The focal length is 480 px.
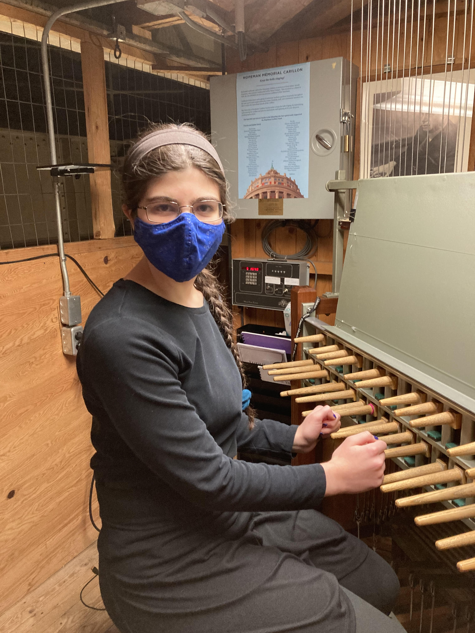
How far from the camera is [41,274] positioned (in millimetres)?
1622

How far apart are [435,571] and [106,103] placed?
1.96m

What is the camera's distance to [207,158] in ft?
2.97

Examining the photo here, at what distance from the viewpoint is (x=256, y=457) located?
6.73ft

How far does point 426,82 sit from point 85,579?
6.78ft

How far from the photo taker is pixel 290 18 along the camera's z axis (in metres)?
1.79

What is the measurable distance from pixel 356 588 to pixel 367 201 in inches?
37.0

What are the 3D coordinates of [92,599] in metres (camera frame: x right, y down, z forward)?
(-0.50, 0.97, 1.66)

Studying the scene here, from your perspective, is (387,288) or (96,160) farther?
(96,160)

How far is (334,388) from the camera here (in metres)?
1.19

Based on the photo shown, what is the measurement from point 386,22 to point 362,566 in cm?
186

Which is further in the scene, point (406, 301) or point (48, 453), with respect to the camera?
point (48, 453)

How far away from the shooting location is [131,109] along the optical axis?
196 cm

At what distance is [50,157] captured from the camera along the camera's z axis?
1656mm

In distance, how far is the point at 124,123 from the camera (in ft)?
6.36

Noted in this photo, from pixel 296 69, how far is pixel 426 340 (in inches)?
49.0

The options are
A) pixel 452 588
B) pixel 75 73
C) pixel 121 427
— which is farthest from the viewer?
pixel 75 73

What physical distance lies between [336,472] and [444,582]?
869 millimetres

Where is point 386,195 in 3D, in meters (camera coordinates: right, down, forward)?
(0.38, -0.31, 1.23)

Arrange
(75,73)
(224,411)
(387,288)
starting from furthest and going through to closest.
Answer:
(75,73) → (387,288) → (224,411)

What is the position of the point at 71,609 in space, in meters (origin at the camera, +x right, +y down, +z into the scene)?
(-0.56, 0.99, 1.62)

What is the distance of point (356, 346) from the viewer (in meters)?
1.17

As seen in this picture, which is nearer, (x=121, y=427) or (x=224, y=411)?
(x=121, y=427)
